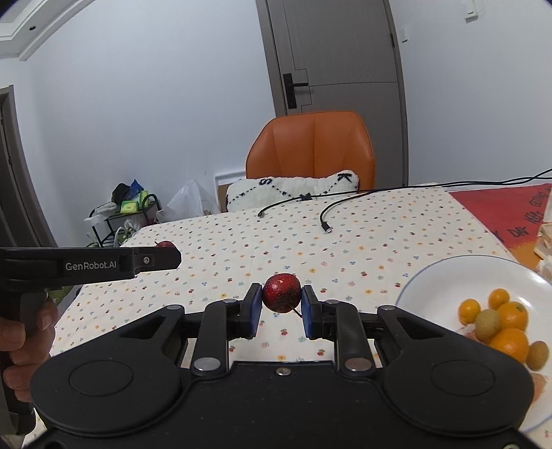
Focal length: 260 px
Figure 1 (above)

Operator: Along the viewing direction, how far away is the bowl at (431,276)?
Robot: about 23.1cm
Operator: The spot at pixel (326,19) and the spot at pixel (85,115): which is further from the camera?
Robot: the spot at pixel (85,115)
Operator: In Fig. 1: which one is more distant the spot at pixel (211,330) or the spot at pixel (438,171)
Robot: the spot at pixel (438,171)
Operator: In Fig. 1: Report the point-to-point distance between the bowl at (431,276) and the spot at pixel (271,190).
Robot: about 68.6cm
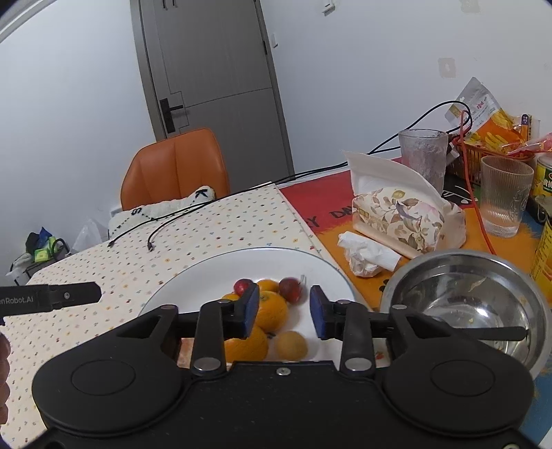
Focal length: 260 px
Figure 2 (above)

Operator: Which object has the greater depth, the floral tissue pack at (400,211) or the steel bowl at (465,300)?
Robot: the floral tissue pack
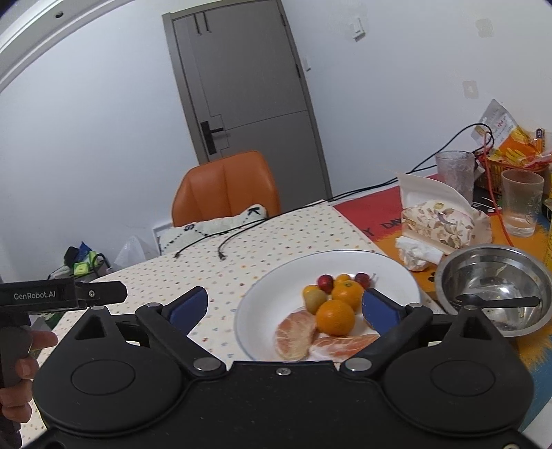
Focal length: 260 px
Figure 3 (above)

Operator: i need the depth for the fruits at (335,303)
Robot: about 25.3cm
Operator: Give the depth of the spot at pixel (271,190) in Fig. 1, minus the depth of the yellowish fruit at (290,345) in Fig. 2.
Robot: 68.2cm
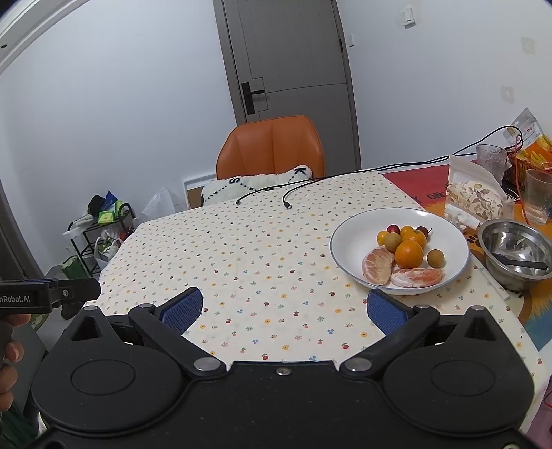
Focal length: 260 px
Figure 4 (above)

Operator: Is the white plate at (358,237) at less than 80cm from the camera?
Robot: yes
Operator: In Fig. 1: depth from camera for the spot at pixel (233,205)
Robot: about 89.7cm
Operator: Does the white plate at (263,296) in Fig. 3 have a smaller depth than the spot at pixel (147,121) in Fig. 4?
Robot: yes
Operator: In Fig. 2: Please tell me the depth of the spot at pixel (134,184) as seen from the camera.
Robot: about 87.8cm
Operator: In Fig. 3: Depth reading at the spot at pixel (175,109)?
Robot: about 154.6cm
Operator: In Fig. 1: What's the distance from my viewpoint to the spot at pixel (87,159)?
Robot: about 167.4cm
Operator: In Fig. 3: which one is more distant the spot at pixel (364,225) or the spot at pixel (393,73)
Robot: the spot at pixel (393,73)
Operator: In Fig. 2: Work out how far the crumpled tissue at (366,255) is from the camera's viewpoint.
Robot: about 25.9cm
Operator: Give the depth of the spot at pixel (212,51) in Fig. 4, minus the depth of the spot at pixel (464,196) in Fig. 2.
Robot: 105.8cm
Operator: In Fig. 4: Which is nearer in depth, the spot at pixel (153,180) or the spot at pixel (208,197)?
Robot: the spot at pixel (208,197)
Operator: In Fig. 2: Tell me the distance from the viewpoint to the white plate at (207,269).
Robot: about 28.3cm
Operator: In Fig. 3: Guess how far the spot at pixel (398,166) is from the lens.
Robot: about 104.7cm
